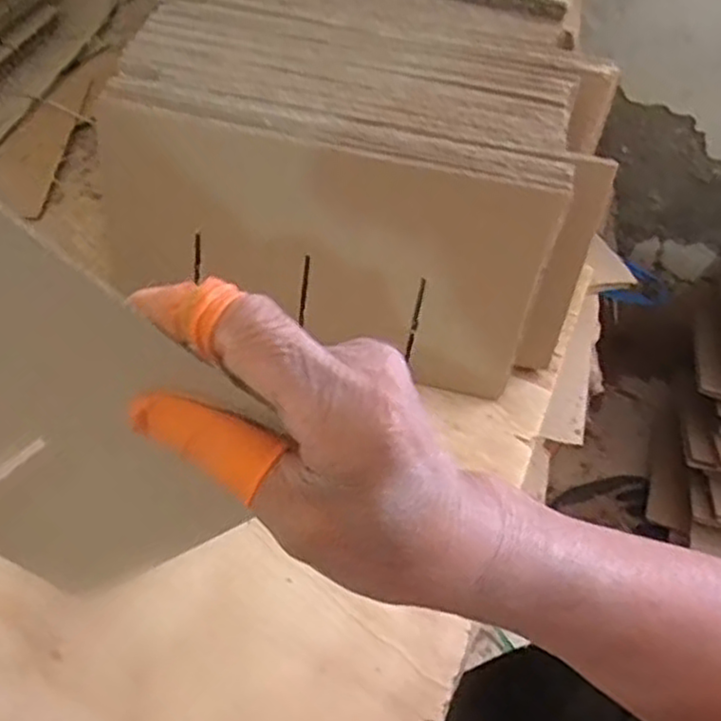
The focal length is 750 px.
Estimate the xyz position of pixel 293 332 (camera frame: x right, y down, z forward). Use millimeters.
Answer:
(-18, -8, 205)

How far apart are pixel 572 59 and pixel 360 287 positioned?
23.0 centimetres

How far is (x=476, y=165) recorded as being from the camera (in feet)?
1.55

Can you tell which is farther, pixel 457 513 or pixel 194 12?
pixel 194 12

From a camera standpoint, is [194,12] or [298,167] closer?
[298,167]

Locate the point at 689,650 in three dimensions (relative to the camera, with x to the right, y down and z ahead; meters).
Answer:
(0.113, 0.100, 0.260)

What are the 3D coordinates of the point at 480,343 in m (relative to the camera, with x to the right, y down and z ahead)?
(0.088, -0.012, 0.548)

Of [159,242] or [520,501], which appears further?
[159,242]

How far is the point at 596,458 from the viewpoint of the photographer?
99.3 centimetres

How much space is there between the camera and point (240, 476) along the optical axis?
228 millimetres

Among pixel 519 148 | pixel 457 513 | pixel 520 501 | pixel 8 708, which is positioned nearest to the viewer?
pixel 457 513

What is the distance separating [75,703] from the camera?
425mm

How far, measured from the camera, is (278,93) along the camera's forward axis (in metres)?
0.50

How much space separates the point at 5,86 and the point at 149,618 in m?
0.56

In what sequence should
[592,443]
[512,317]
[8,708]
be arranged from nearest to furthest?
[8,708] → [512,317] → [592,443]

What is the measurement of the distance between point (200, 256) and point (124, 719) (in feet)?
1.00

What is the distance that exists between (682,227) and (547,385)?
42.9 cm

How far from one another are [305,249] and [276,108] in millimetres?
95

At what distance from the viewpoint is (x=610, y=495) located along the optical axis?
0.93 metres

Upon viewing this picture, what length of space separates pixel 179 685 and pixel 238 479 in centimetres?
26.1

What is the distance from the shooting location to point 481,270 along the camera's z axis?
0.51m

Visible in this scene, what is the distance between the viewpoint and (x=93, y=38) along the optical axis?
779 mm

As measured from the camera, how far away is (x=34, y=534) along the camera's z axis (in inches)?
12.73
